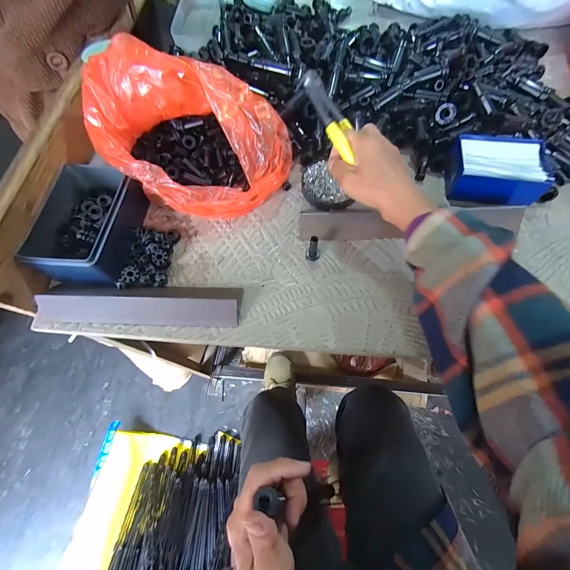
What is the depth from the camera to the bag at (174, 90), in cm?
37.4
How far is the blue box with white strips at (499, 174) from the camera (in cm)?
39.2
